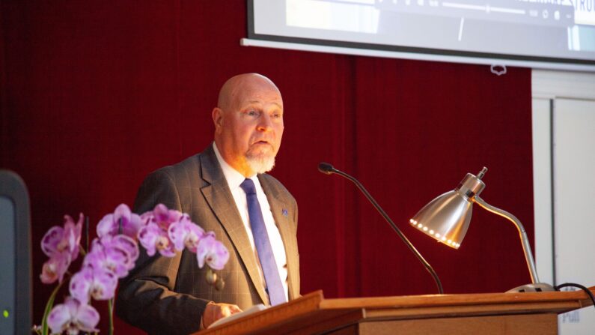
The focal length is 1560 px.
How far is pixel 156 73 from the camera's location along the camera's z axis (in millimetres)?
7074

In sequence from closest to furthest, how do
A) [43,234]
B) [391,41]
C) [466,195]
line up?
[466,195] < [43,234] < [391,41]

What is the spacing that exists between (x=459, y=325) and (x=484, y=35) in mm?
5054

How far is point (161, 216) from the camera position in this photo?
114 inches

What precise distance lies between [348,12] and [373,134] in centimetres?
73

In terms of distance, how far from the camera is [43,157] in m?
6.55

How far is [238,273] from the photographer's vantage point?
515cm

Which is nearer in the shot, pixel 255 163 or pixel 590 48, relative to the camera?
pixel 255 163

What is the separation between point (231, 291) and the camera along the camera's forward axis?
5.11 meters

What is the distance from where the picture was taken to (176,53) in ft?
23.5

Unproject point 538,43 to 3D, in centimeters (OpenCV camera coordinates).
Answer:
(133, -68, 857)

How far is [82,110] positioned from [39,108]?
0.24 meters

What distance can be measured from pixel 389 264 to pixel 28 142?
2351 mm

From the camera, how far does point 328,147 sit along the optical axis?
7.82 meters

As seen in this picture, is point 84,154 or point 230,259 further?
point 84,154

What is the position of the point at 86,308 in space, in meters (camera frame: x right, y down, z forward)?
(-0.35, 0.23, 2.58)

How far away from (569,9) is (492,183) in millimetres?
1069

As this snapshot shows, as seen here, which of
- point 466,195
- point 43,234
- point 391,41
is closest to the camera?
point 466,195

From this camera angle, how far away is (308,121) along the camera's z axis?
7.77 meters

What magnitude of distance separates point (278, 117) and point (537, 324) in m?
2.28

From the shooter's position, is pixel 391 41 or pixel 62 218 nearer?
pixel 62 218

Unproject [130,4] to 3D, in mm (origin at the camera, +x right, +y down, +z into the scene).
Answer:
(-746, -726, 6957)

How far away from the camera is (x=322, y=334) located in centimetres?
344
